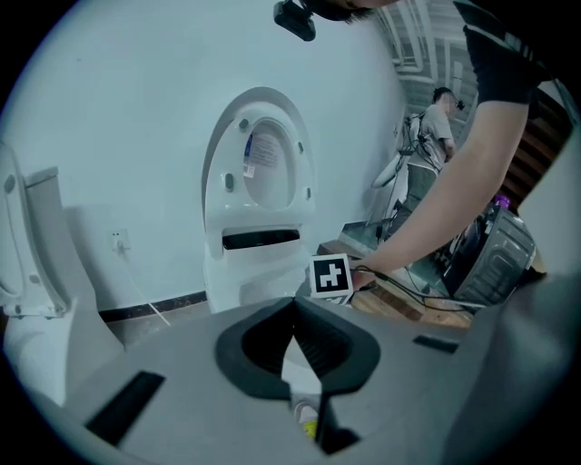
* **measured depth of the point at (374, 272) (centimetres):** 21.8
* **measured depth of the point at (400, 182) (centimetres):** 274.1
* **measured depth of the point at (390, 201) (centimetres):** 278.4
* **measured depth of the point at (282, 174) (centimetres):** 51.5
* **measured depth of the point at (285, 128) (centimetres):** 42.6
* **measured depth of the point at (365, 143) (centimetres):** 103.0
